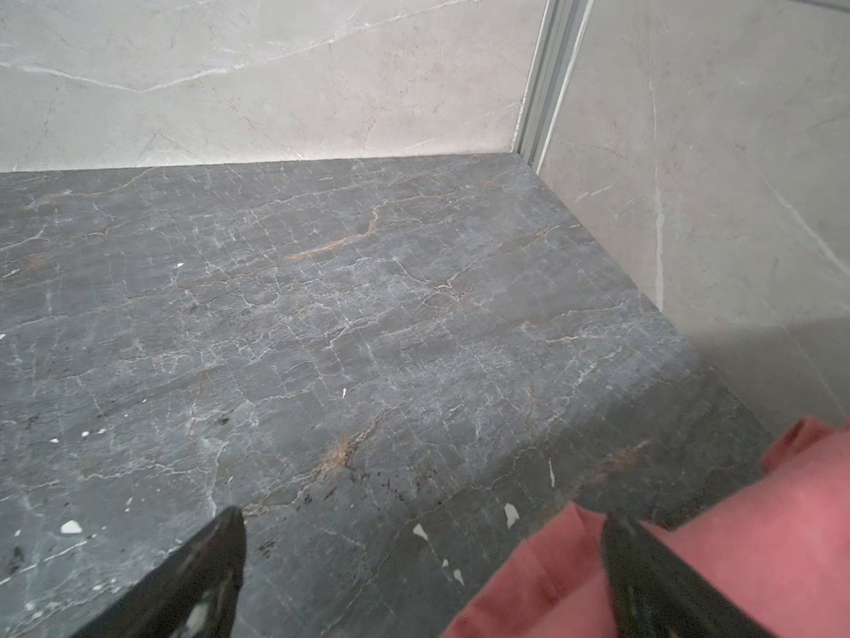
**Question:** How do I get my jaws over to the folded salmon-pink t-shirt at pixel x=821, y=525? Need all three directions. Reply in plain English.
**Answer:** 0.108 m right, 0.002 m down and 0.000 m forward to get there.

